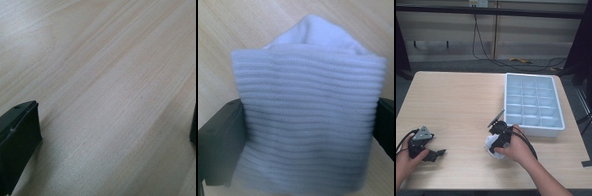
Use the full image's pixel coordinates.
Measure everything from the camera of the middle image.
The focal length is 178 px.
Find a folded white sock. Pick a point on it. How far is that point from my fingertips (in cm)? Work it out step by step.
Where the fingertips would meet: at (309, 108), depth ≈ 11.2 cm
Folded white sock: at (307, 127), depth ≈ 8.7 cm
Ahead = object depth − fingertip depth = 8.7 − 11.2 = -2.5 cm
Right of the fingertips ≈ -0.3 cm
Down from the fingertips ≈ 0.8 cm
Total distance = √(ahead² + right² + down²) = √((-2.5)² + (-0.3)² + 0.8²) = 2.6 cm
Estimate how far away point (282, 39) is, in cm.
10.7
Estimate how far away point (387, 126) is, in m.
0.080
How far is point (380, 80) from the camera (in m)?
0.084
